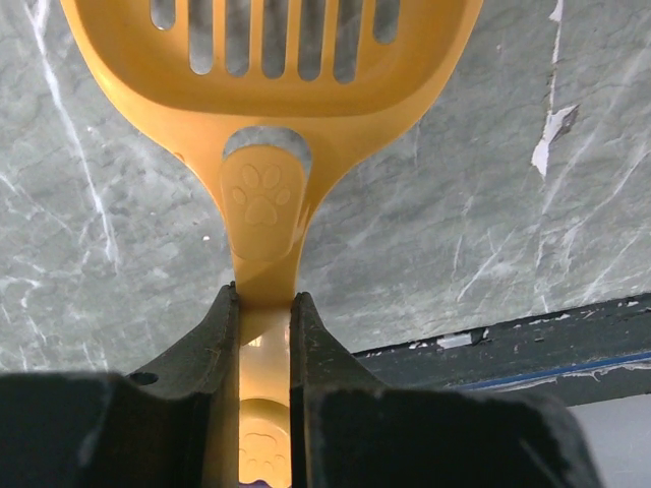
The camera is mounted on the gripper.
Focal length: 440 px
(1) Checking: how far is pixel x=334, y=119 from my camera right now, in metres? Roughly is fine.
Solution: About 0.11 m
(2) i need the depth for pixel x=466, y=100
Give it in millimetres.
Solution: About 166 mm
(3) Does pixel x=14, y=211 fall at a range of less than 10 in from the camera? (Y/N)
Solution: Y
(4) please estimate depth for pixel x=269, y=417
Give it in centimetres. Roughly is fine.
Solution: About 15 cm
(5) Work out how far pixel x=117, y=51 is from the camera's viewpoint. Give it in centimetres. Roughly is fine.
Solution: About 11 cm
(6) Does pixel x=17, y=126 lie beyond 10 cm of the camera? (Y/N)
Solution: Y
